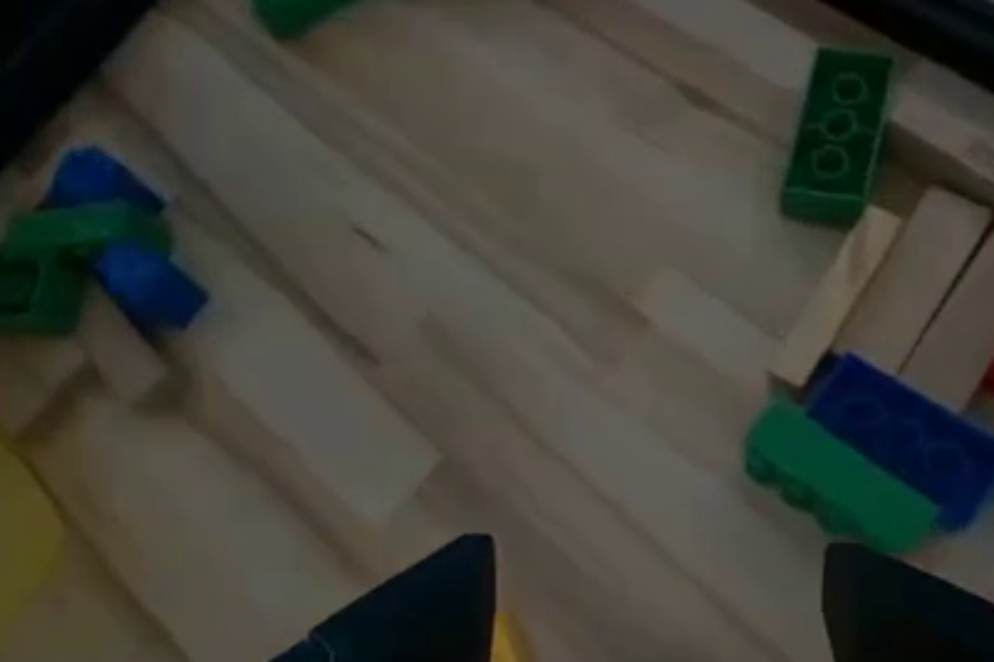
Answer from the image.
<question>If I flick the small blue brick at pixel <918, 440> sideways toward whichever left-or-right border of the image is closest, does it go right or left?</question>
<answer>right</answer>
<question>Is the small blue brick at pixel <918, 440> closer to the image's right edge than to its left edge?</question>
<answer>yes</answer>
<question>Going to the green block at pixel <801, 462> and then back again, does the gripper move rightward first, in the camera's view?</question>
<answer>yes</answer>
